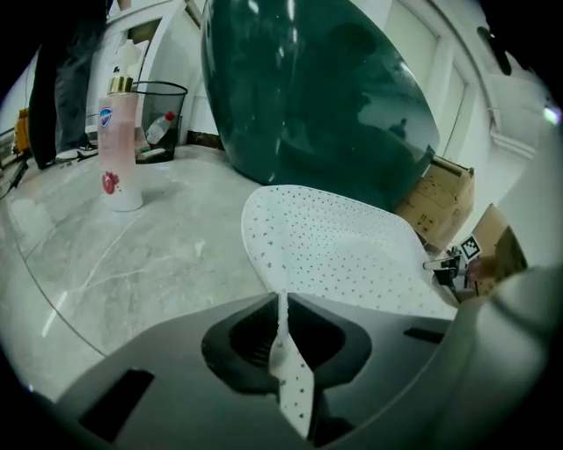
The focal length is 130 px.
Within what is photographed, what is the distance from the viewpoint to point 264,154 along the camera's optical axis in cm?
34.5

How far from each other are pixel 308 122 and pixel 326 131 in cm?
5.4

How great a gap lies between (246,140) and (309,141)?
17.3 cm

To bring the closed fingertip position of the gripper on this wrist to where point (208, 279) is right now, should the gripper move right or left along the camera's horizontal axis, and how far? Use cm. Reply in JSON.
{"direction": "left", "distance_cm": 9.3}

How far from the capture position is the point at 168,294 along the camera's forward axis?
0.338ft

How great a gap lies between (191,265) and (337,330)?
0.162 meters

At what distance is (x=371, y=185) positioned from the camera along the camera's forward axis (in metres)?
0.445

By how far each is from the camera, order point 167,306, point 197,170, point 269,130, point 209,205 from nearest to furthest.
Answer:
point 167,306
point 209,205
point 269,130
point 197,170

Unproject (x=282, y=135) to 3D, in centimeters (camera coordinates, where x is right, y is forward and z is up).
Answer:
(0.2, 29.9, 22.8)

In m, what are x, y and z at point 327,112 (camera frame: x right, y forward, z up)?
(0.110, 0.254, 0.276)

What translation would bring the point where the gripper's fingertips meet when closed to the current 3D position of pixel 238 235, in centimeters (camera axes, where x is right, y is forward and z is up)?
(-7.8, 10.0, 3.8)

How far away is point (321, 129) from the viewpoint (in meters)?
0.286

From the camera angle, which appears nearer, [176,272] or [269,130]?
[176,272]

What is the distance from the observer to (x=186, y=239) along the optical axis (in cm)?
16.4

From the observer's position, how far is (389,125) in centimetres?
27.7

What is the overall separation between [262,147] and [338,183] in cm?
26.5

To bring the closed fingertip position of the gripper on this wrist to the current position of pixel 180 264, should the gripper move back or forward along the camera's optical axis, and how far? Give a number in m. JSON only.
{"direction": "forward", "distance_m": 0.024}

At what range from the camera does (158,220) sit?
0.167 metres

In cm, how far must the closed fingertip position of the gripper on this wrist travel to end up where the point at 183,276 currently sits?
12.1

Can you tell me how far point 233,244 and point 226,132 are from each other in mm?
361

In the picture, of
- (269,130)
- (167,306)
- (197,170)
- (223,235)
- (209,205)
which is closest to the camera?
(167,306)

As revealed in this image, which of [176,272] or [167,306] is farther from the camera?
[176,272]

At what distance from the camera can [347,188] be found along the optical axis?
0.437 metres

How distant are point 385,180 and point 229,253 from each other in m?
0.594

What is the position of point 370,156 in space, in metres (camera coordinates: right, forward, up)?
(0.285, 0.352, 0.225)

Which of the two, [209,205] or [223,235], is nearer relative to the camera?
[223,235]

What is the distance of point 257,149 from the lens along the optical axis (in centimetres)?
34.2
